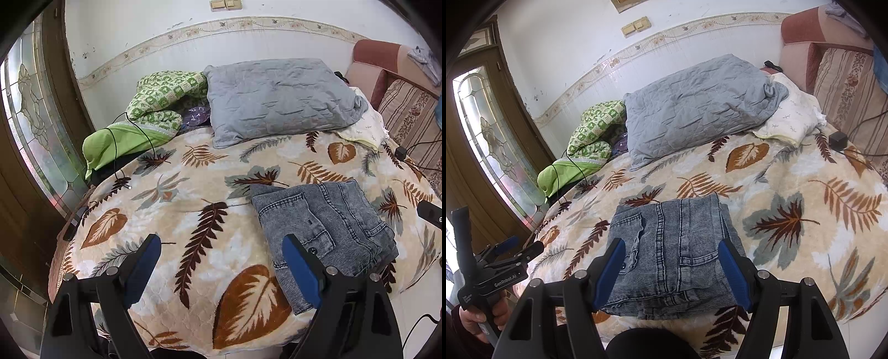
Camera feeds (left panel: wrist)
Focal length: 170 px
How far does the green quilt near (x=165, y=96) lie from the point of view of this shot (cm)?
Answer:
I'd estimate 58.1 cm.
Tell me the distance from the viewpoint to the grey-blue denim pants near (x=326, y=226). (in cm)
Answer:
Its depth is about 22.5 cm.
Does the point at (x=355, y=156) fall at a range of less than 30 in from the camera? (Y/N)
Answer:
Y.
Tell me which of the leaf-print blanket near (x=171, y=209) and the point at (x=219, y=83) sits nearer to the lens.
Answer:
Looks like the leaf-print blanket near (x=171, y=209).
